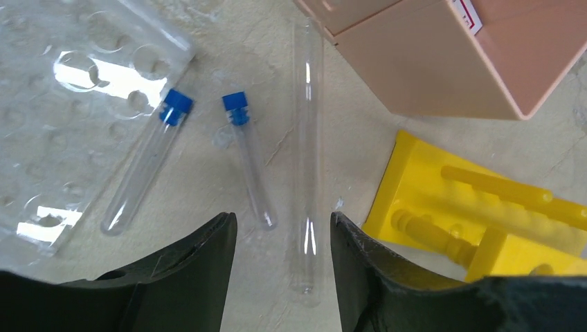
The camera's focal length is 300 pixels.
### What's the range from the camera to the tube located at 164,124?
6.2 inches

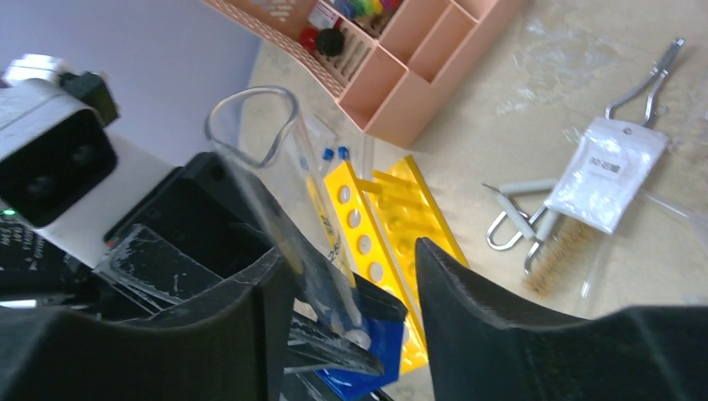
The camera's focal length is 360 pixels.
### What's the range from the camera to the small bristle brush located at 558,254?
13.1 inches

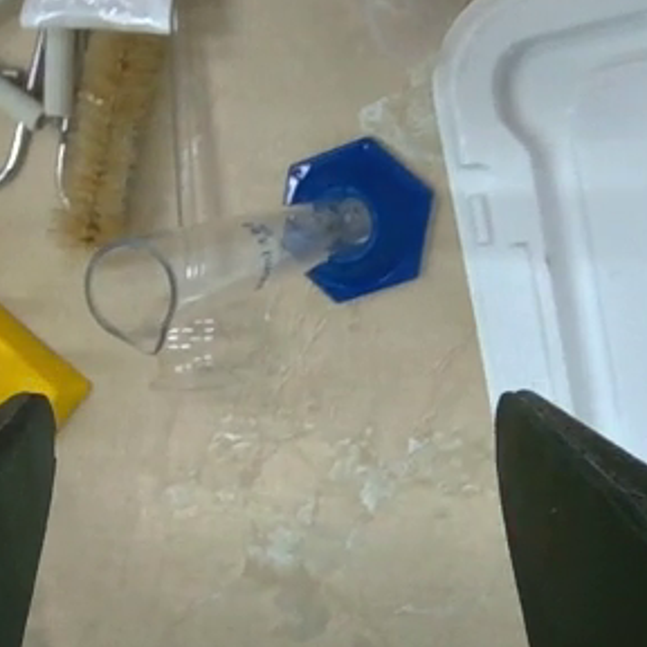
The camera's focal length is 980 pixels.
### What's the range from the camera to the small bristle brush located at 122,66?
13.7 inches

